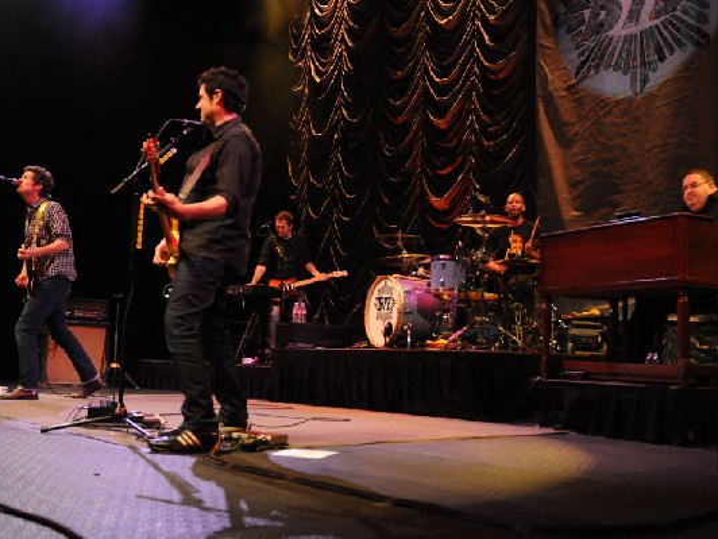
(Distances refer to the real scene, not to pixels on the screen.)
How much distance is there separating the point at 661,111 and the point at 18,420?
634 cm

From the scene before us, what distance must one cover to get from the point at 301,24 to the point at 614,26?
5.35 metres

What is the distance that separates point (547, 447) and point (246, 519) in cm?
261

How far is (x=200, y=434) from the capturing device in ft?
13.1

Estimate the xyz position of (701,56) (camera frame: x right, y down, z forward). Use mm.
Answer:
(3202, -1996, 7773)

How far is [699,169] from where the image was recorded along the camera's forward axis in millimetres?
7007

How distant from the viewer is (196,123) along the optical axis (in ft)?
15.1

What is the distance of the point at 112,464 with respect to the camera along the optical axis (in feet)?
11.9

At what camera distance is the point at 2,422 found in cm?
529

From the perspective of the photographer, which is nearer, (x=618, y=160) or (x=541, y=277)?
(x=541, y=277)

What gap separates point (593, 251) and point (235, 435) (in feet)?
9.69

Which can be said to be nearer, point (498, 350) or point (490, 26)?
point (498, 350)

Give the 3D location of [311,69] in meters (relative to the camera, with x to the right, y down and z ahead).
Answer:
(-0.71, -2.95, 12.19)

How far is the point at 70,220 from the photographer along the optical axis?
11122 millimetres

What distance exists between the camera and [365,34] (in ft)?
37.2

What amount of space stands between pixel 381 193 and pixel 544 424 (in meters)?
5.34

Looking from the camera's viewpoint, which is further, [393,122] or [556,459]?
[393,122]

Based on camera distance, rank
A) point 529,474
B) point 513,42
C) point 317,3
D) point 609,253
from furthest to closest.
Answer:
point 317,3, point 513,42, point 609,253, point 529,474

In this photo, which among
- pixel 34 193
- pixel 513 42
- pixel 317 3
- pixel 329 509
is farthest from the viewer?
pixel 317 3

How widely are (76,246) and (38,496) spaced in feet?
28.8

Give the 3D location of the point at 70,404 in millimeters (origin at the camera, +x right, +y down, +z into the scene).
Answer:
(-2392, 1120, 6825)

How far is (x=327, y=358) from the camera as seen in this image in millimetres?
8200

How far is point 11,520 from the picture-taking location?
98.4 inches
